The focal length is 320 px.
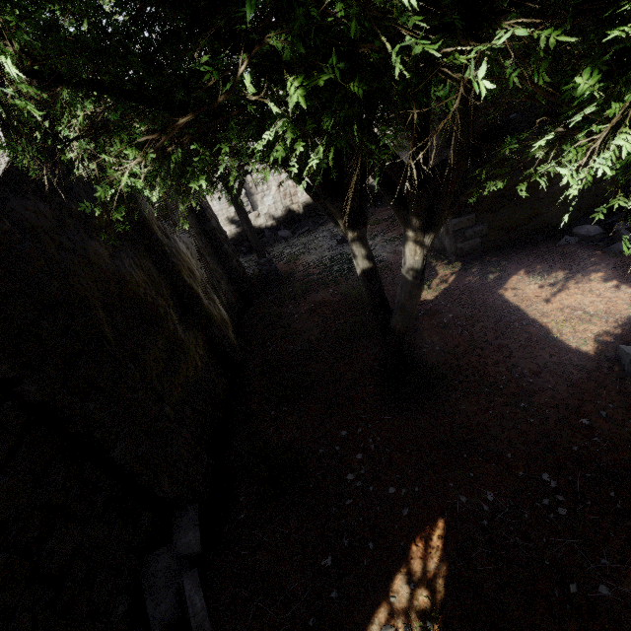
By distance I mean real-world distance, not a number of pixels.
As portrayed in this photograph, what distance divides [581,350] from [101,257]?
9.34 m

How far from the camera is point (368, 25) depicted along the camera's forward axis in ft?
4.30

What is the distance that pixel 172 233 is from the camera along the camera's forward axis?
8344 millimetres

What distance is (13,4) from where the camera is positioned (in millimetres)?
1702

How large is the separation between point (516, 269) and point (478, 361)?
4.02 m

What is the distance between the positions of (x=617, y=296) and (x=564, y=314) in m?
1.21

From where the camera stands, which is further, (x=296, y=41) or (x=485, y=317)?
(x=485, y=317)

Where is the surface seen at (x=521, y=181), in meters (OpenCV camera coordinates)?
(6.08, -3.95, 9.34)

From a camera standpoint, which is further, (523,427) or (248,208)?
(248,208)

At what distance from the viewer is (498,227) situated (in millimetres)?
10055

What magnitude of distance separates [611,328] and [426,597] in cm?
630

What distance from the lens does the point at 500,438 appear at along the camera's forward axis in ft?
18.1

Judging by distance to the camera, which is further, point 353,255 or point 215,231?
point 215,231

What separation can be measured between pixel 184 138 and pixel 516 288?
29.3 feet

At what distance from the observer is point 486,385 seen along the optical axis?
21.2ft

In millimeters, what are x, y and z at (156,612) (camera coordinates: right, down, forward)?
(-2060, 3846, 4082)

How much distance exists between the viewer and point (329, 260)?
14516 millimetres

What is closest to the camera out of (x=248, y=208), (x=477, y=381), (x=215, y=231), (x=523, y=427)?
(x=523, y=427)

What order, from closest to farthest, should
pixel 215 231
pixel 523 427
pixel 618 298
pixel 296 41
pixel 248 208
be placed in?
pixel 296 41, pixel 523 427, pixel 618 298, pixel 215 231, pixel 248 208

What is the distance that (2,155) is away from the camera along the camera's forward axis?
442 centimetres

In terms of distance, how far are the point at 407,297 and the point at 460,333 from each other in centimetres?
323

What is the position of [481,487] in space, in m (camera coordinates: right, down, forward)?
(2.62, 2.72, 4.98)

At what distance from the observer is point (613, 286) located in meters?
7.49
